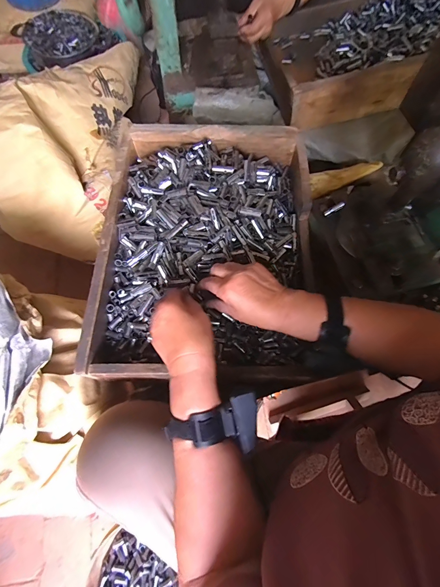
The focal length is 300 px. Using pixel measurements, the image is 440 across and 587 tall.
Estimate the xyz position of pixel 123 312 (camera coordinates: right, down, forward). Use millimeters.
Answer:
(-155, 30, 481)

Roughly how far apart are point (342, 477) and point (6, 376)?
0.421 m

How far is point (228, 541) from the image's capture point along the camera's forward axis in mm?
292

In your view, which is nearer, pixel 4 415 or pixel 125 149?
pixel 4 415

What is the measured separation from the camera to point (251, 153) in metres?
0.580

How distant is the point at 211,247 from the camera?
0.496 metres

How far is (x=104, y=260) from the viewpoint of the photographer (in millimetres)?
463

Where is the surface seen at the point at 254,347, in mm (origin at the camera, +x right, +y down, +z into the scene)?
(54, 84, 471)

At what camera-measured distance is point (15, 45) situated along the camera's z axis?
44.18 inches

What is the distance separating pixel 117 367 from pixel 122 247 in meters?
0.202

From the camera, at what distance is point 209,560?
28.2cm

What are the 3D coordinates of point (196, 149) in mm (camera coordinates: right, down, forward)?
(-42, -260, 539)

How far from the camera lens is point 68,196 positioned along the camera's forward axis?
2.254 feet

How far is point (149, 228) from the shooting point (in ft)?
1.609

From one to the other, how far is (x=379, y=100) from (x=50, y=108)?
0.742 m

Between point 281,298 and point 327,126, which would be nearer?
point 281,298

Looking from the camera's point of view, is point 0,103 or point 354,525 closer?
point 354,525

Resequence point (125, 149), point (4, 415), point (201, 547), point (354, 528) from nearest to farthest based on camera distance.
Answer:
point (354, 528) < point (201, 547) < point (4, 415) < point (125, 149)

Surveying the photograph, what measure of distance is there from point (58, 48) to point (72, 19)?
110 millimetres

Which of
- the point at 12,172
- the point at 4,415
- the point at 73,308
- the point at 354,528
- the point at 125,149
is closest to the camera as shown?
the point at 354,528

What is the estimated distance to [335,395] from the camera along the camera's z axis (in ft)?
2.649

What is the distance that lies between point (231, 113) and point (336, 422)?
63.1cm

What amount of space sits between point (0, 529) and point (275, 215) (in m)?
0.972
